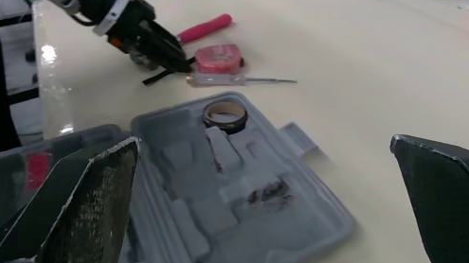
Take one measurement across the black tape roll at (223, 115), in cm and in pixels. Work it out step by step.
Physical size ≈ 4.3 cm
Opposite edges: (205, 109), (245, 123)
Size in the image = √((245 − 205)² + (123 − 109)²) = 42 px
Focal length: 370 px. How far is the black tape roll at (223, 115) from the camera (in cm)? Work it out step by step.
Distance from the camera = focal length × physical size / size in the image = 370 × 4.3 / 42 = 37.9 cm
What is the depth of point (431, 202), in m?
0.084
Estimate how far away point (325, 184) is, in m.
0.293
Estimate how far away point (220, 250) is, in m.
0.254
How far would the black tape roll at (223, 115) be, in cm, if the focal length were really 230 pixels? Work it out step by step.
Distance from the camera = focal length × physical size / size in the image = 230 × 4.3 / 42 = 23.5 cm
